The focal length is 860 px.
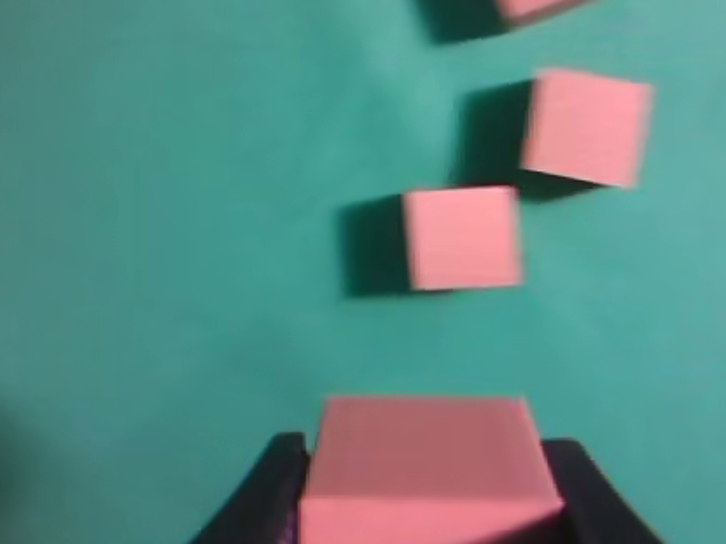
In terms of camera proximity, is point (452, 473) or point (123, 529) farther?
point (123, 529)

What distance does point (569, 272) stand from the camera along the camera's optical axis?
27.6 centimetres

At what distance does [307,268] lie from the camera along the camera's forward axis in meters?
0.288

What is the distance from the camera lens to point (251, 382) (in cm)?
29.6

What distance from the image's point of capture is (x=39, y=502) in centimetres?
31.1

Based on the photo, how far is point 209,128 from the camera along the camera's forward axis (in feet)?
0.940

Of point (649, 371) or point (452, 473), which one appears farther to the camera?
point (649, 371)

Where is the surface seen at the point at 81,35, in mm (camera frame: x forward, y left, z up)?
(288, 92, 77)

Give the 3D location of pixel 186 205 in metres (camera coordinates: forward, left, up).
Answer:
(0.291, 0.059, 0.022)

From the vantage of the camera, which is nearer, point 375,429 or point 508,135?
point 375,429

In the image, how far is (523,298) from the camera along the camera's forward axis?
0.917 feet

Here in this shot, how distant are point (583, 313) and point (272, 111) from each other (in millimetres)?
122

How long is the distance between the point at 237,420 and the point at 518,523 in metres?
0.211

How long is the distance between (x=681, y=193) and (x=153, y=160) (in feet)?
0.568

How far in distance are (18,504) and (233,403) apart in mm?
84

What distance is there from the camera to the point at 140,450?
0.304 metres

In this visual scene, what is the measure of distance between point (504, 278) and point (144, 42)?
14.0 centimetres

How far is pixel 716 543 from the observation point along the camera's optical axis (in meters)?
0.282

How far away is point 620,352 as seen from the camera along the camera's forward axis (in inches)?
10.92

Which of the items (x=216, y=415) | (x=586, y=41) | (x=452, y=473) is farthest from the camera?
(x=216, y=415)

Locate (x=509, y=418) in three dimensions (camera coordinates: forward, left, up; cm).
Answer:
(12.2, -2.1, -2.1)

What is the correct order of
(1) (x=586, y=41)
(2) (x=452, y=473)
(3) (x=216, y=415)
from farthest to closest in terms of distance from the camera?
(3) (x=216, y=415) → (1) (x=586, y=41) → (2) (x=452, y=473)
